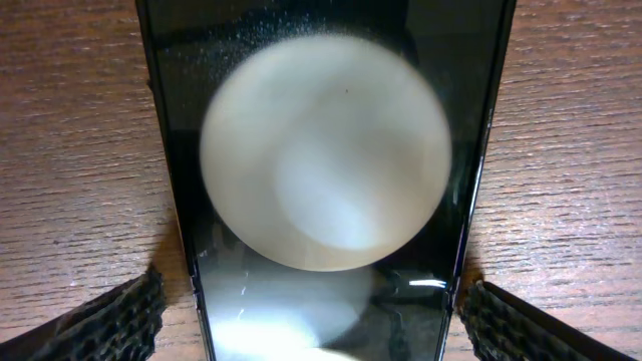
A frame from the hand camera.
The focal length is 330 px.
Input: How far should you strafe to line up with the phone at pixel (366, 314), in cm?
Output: 1.5 centimeters to the right
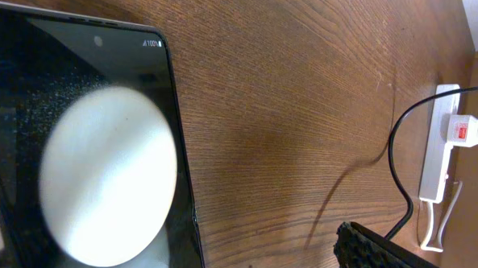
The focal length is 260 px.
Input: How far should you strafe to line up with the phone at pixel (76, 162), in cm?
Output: 4.2 centimeters to the left
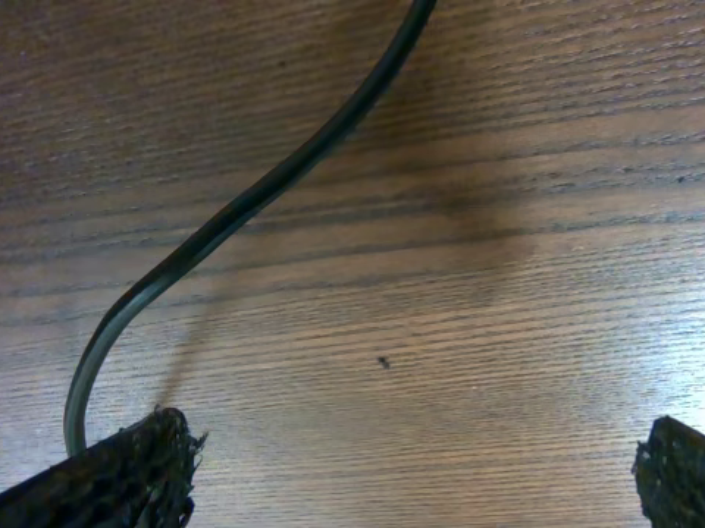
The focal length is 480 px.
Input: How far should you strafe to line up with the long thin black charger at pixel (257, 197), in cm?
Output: 4.4 centimeters to the left
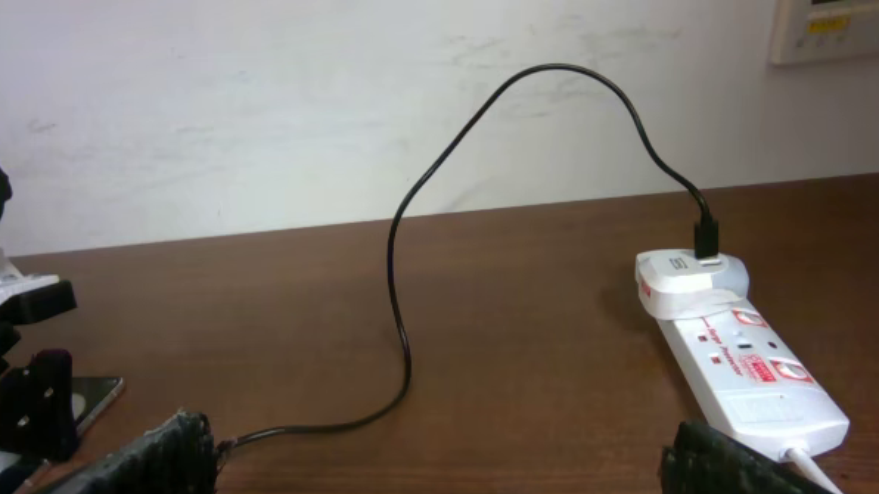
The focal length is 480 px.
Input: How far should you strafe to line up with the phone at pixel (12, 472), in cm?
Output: 29.8 centimeters to the left
